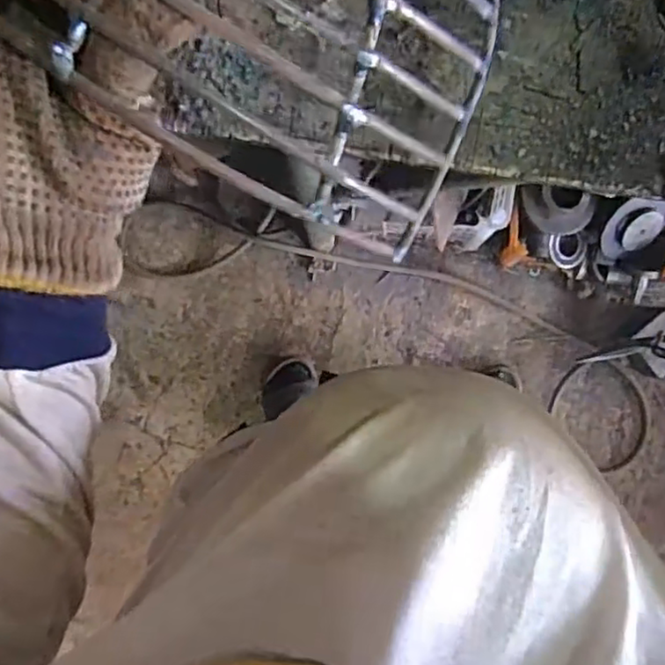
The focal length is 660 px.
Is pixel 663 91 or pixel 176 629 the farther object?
pixel 663 91

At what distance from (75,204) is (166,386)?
3.455ft

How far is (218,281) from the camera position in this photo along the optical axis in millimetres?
1298

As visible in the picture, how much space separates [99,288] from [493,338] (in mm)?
1074

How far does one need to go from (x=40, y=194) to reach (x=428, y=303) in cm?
105.8

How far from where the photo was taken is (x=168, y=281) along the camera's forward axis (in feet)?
4.276

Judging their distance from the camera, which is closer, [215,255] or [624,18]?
[624,18]

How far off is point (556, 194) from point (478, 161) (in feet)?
2.505

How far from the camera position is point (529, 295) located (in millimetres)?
1267

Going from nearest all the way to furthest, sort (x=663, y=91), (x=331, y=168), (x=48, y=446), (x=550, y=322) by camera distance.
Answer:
(x=331, y=168) < (x=48, y=446) < (x=663, y=91) < (x=550, y=322)

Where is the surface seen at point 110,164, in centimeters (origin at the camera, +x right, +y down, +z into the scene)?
(-8.6, -6.7, 27.5)

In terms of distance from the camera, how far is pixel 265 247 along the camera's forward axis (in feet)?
4.224

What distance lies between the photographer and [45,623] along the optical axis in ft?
1.000

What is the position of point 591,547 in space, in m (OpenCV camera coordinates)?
(0.112, 0.092, 0.273)

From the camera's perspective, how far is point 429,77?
394 millimetres

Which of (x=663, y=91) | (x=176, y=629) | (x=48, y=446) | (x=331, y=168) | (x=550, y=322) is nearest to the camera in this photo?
(x=176, y=629)

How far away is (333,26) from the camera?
1.281 feet

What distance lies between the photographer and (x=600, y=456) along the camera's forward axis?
129.5 centimetres

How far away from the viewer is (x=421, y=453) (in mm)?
288

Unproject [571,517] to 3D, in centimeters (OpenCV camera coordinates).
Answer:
(10.5, 8.1, 27.9)

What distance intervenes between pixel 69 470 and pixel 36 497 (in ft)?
0.060

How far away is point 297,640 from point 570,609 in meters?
0.106

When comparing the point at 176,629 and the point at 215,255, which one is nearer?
the point at 176,629
